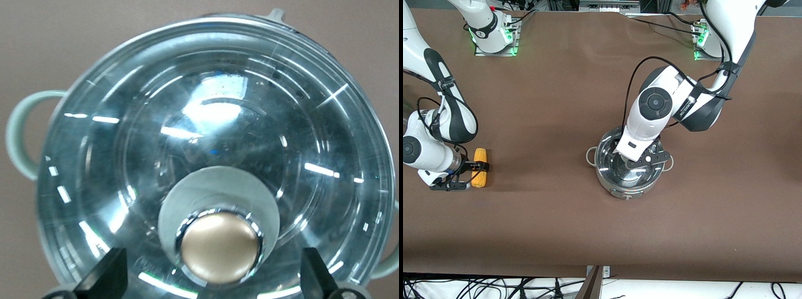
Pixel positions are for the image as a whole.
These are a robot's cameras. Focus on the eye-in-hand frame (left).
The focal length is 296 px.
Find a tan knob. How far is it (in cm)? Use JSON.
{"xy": [219, 244], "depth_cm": 14.0}
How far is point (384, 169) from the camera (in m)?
0.197
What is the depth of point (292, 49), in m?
0.187
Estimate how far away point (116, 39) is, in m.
0.310
